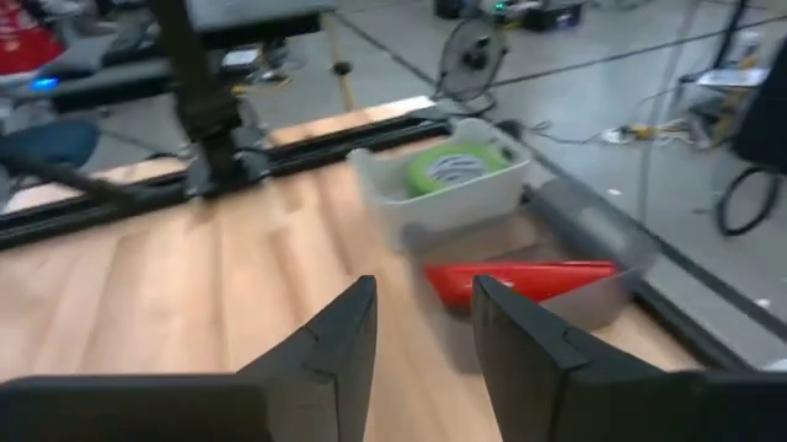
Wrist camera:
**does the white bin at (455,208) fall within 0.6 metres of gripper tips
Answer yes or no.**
Yes

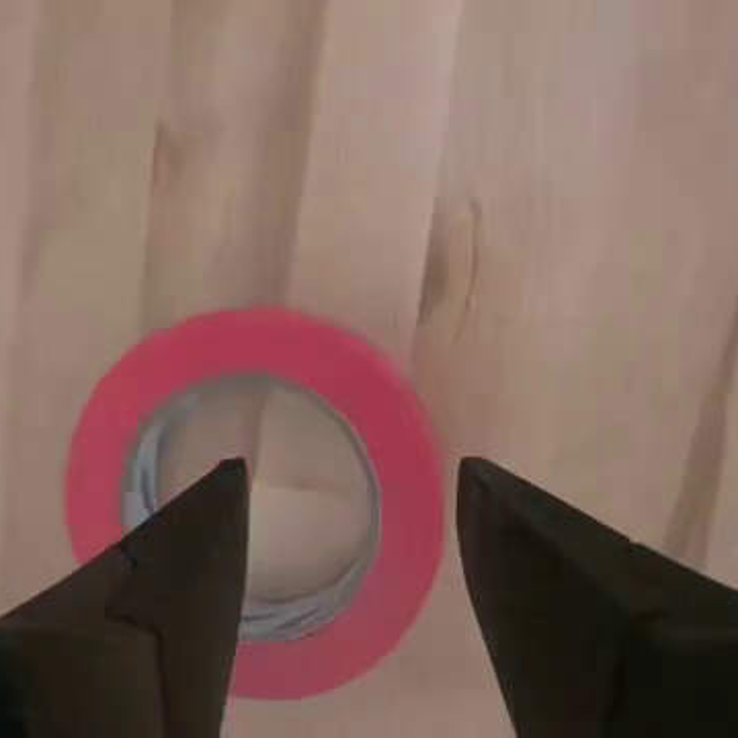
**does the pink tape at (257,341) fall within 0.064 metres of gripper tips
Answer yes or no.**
No

